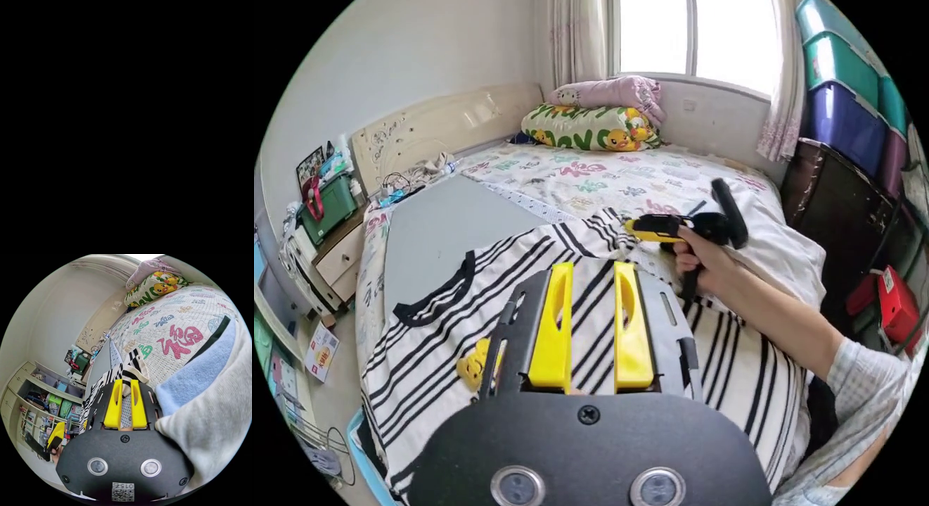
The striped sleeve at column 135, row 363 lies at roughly 21.4 cm from the camera.
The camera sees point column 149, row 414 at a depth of 6.5 cm.
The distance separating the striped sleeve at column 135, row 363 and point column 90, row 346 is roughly 182.1 cm.
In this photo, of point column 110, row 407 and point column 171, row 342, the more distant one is point column 171, row 342.
